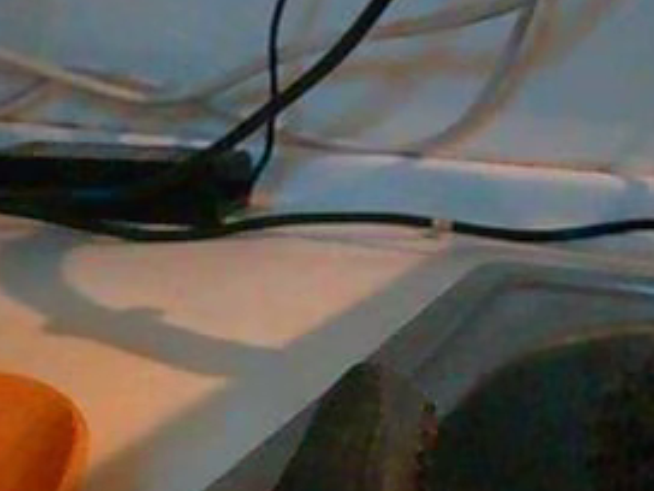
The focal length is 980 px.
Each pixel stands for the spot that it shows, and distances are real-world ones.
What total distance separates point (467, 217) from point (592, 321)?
130mm

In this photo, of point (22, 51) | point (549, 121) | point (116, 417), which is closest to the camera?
point (116, 417)

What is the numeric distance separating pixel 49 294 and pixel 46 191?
0.13 m

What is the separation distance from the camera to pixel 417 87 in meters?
0.51

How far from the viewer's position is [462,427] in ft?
0.99

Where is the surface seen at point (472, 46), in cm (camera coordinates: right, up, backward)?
(7.4, 10.0, -48.9)

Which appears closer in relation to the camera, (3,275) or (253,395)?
(253,395)

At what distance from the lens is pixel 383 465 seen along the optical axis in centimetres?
8.0

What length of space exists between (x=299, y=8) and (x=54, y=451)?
357mm

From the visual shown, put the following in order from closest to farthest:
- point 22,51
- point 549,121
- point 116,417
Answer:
point 116,417 < point 549,121 < point 22,51

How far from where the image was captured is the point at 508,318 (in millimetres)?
371

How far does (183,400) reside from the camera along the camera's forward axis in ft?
0.96

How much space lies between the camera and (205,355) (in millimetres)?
333

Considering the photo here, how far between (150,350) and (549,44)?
25.6 cm

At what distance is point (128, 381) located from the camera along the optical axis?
1.013 ft

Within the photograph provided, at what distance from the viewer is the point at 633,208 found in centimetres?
46.2

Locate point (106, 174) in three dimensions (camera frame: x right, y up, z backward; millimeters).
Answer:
(-111, 35, -517)

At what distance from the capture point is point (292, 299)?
15.66 inches

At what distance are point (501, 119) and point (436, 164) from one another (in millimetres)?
41

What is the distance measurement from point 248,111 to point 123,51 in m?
0.09

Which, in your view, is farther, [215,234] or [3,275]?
[215,234]

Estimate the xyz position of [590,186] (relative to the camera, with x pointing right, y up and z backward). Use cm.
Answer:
(13.2, 3.0, -47.2)

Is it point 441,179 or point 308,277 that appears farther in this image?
point 441,179
